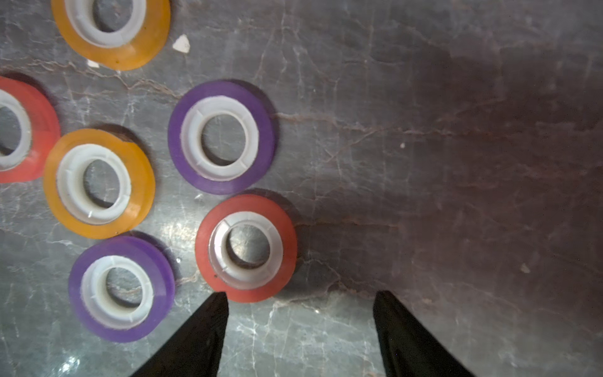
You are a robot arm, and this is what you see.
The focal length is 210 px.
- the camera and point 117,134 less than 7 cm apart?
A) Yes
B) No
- B
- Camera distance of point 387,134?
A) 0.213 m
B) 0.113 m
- B
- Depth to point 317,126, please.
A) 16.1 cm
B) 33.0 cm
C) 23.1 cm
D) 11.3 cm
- D
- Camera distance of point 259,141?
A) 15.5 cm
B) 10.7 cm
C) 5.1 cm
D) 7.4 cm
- B
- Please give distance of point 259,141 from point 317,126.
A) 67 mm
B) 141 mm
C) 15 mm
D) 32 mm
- D
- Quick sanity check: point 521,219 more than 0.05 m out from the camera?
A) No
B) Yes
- B
